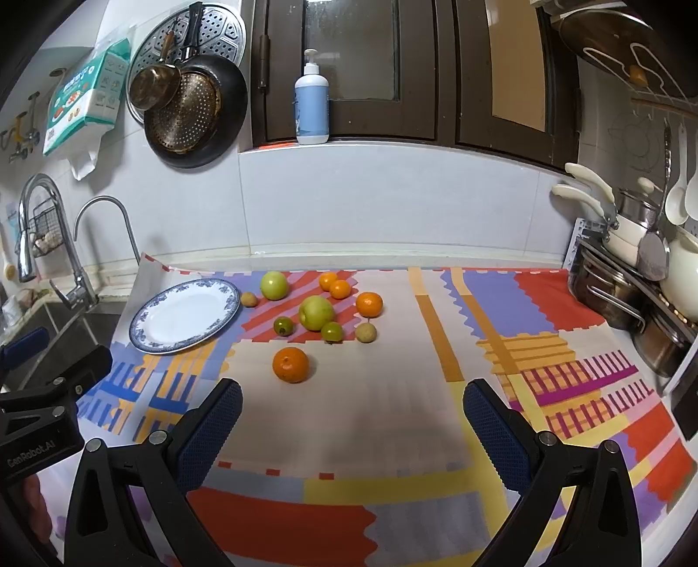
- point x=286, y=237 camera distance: 49.2 cm
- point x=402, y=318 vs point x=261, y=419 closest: Point x=261, y=419
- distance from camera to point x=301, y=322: 36.9 cm
